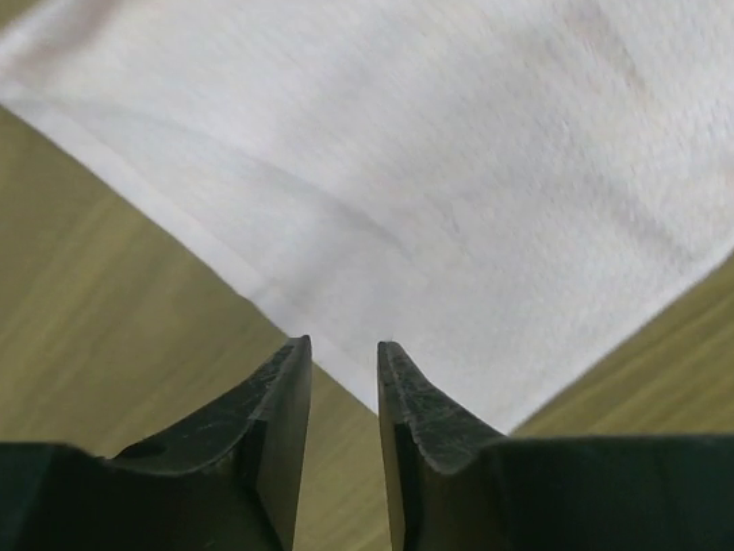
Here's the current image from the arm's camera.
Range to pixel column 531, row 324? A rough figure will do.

Approx. 21 cm

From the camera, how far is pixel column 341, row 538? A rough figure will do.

Approx. 26 cm

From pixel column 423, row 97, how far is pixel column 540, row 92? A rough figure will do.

Approx. 4 cm

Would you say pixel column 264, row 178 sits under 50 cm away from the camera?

Yes

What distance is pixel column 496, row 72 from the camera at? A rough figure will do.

Approx. 19 cm

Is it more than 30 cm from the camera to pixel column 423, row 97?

No

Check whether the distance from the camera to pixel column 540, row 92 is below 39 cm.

Yes

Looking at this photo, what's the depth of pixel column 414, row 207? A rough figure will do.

Approx. 20 cm

